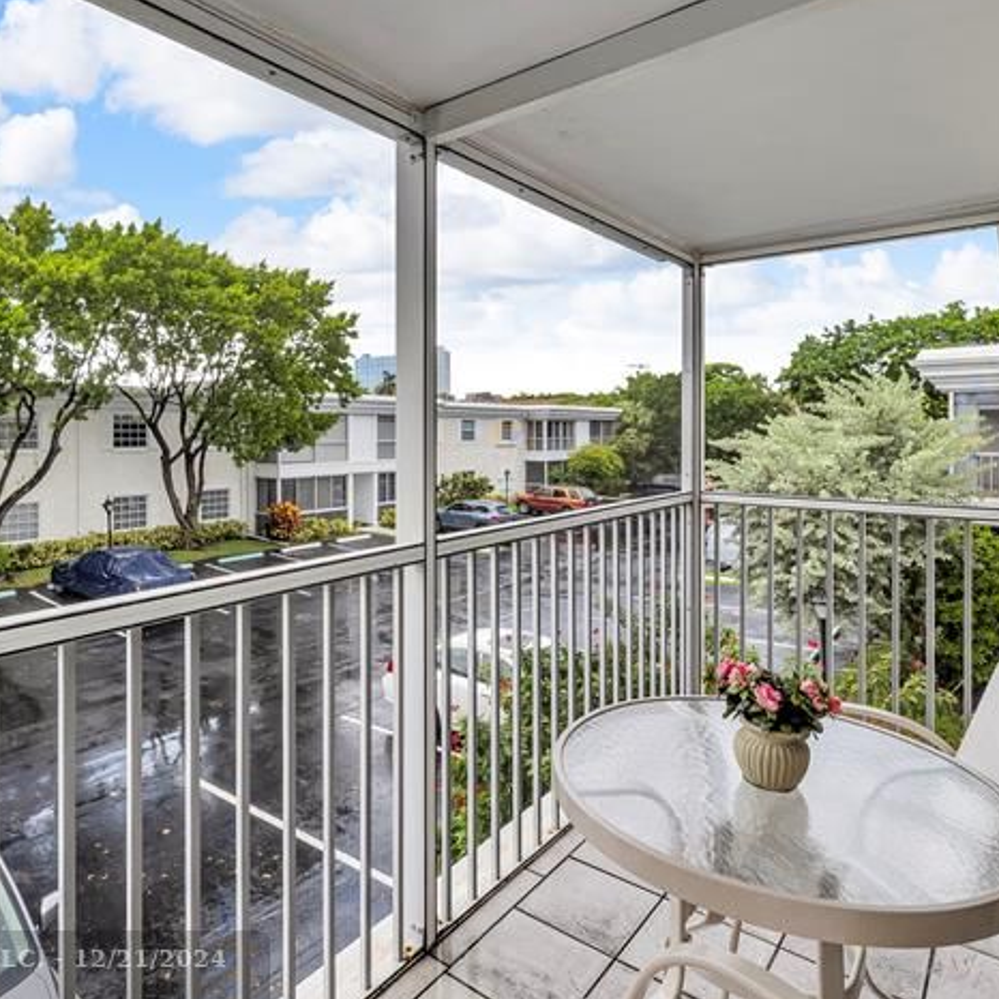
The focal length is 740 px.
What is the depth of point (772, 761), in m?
1.632
